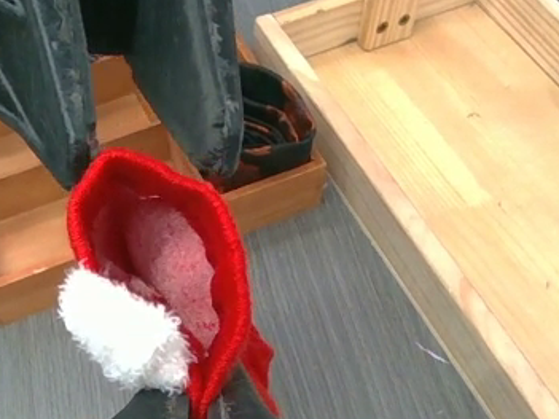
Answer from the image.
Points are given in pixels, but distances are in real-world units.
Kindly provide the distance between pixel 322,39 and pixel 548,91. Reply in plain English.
Somewhere around 195 millimetres.
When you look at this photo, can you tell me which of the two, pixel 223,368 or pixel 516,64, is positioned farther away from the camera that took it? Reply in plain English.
Pixel 516,64 sits farther back.
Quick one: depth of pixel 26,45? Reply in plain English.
About 140 millimetres from the camera.
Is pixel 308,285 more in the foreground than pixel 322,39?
Yes
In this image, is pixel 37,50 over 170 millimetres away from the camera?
No
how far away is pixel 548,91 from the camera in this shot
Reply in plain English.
It's about 615 millimetres away.
